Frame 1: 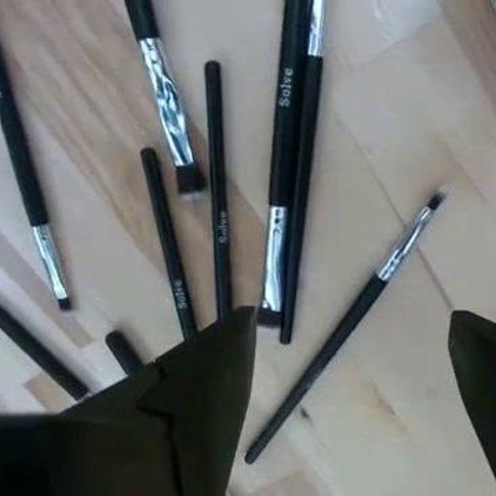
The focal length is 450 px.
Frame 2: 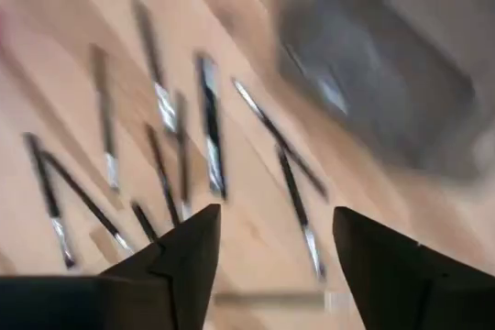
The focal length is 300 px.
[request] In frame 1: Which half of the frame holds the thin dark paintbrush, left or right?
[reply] right
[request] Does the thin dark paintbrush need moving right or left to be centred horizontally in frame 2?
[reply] right
